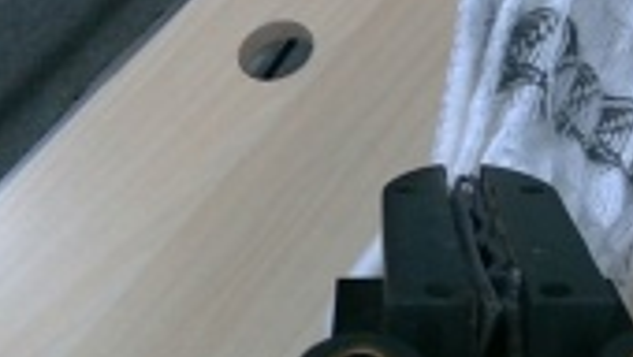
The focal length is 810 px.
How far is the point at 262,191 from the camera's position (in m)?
0.460

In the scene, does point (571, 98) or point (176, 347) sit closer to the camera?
point (571, 98)

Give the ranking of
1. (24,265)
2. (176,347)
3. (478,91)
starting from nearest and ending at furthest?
(478,91) < (176,347) < (24,265)

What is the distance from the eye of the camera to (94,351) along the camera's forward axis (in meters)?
0.433

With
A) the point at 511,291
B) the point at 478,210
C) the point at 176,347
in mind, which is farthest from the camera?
the point at 176,347

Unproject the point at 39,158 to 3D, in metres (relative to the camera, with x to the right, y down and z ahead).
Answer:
(-0.169, -0.013, 0.517)

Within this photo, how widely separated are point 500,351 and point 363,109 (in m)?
0.396

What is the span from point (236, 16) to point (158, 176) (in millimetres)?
125

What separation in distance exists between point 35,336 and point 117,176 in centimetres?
10.2

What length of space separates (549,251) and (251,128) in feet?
1.336

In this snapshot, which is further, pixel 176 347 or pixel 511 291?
pixel 176 347

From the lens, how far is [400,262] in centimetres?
8.7

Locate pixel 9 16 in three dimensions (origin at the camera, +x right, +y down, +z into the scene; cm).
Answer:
(-58.1, -31.0, 160.6)

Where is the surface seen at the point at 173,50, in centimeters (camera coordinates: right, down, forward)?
(-9.1, -8.4, 53.8)

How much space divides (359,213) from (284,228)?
0.136 ft

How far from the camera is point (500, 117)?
0.424 feet

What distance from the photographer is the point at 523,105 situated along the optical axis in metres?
0.128

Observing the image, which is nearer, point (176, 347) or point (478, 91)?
point (478, 91)

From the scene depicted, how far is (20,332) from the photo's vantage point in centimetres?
45.1

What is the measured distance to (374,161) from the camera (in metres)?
0.451

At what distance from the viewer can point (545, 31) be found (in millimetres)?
125

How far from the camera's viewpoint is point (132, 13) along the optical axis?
1533 mm
